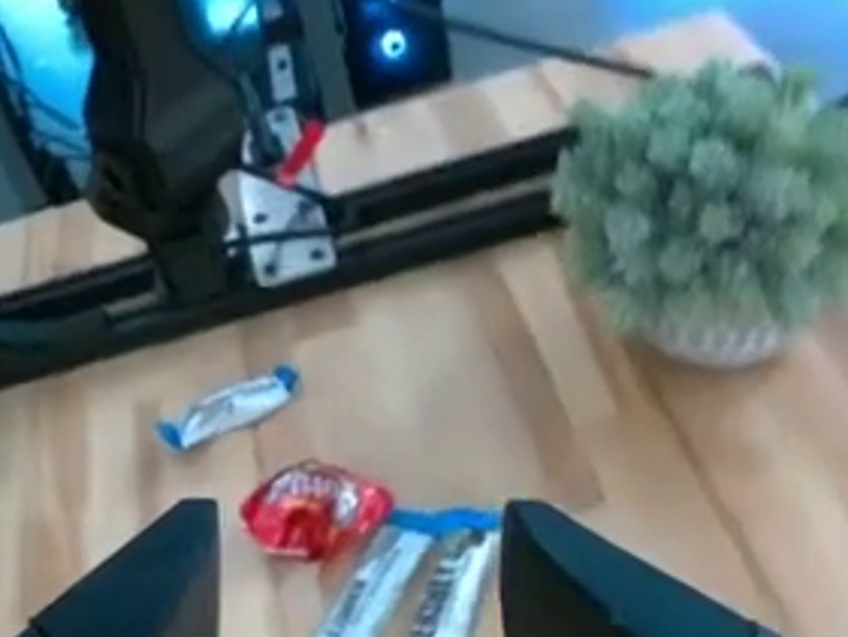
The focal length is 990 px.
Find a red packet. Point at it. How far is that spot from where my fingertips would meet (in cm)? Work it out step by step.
Where the fingertips would meet: at (386, 557), depth ≈ 10.9 cm
Red packet: at (318, 505), depth ≈ 48.6 cm
Forward = object depth - fingertip depth = 48.6 - 10.9 = 37.7 cm
Right of the fingertips ≈ 0.3 cm
Down from the fingertips ≈ 3.8 cm
Distance = √(forward² + right² + down²) = √(37.7² + 0.3² + 3.8²) = 37.9 cm
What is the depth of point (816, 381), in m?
0.483
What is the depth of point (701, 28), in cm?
70.5
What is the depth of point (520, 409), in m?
0.519
